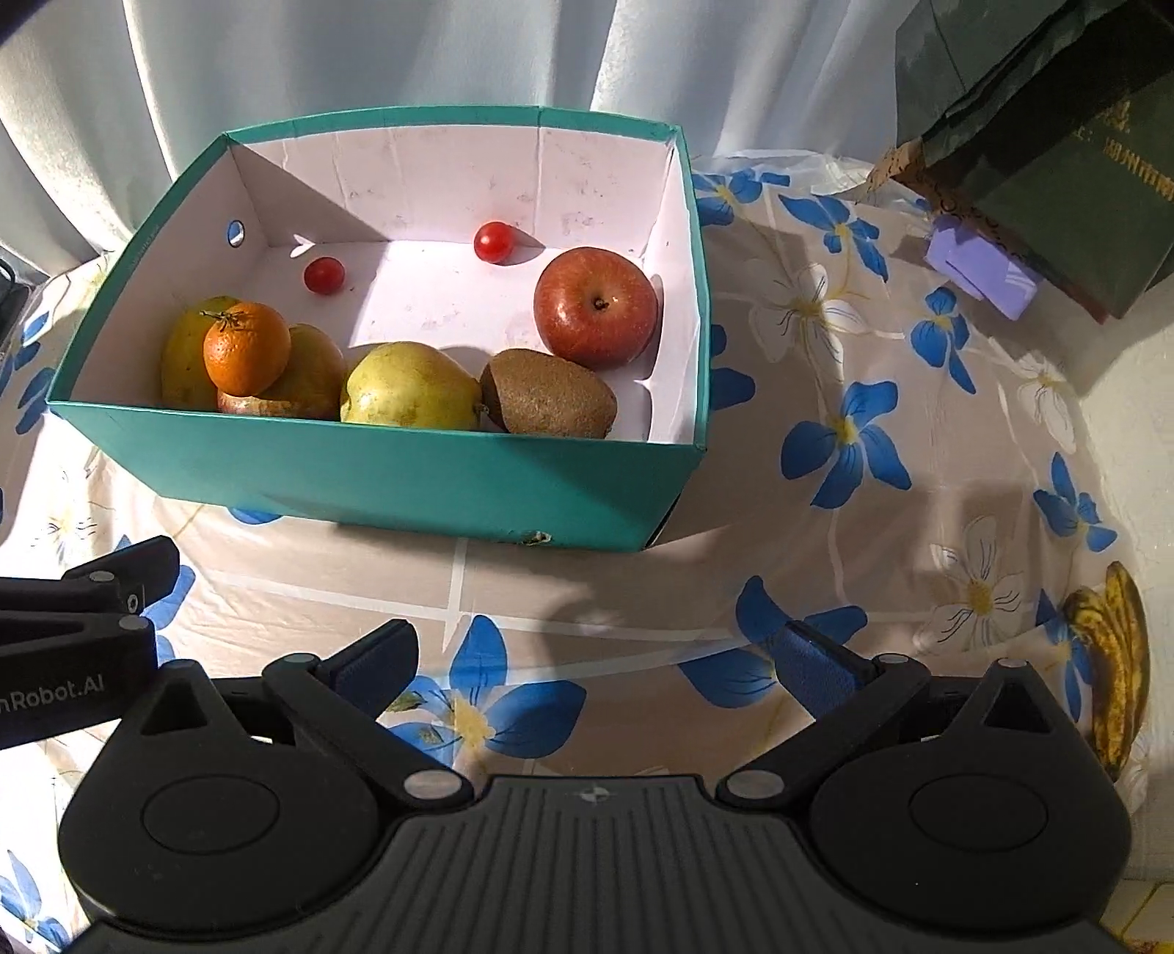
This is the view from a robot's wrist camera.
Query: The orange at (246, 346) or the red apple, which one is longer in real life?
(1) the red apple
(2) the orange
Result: 1
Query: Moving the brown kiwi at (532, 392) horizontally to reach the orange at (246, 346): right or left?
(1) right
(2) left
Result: 2
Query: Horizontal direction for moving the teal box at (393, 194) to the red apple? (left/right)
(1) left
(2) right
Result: 2
